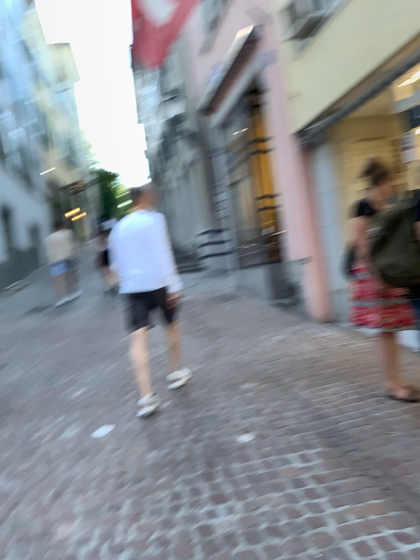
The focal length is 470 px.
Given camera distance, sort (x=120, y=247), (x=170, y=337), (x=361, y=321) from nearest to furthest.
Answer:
1. (x=361, y=321)
2. (x=120, y=247)
3. (x=170, y=337)

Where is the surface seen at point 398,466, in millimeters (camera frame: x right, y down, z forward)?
(1035, 1051, 2553)

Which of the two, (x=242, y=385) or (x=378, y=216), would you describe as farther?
(x=242, y=385)

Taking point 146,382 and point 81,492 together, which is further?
point 146,382

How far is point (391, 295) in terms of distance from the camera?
127 inches

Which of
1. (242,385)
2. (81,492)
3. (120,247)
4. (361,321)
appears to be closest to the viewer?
(81,492)

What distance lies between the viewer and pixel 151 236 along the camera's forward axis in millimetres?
3750

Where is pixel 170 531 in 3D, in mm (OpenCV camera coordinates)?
(-176, 1178, 2133)

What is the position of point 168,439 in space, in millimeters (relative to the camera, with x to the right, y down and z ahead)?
(-269, 1098, 3090)

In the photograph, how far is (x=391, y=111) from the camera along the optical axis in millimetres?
4223

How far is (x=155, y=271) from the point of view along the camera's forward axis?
3.73 metres

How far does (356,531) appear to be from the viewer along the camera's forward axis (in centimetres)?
205

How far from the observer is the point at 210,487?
2.48 metres

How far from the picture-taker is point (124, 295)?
367cm

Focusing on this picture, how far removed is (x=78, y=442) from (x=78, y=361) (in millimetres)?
1590

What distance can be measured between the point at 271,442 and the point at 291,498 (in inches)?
24.2

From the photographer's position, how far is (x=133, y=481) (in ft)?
8.61

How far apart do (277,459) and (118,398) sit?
64.6 inches

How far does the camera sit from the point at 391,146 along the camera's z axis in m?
4.15

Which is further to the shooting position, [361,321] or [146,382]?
[146,382]

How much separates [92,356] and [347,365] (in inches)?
98.4

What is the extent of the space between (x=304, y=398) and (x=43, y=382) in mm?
2372

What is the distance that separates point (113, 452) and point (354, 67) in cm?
374
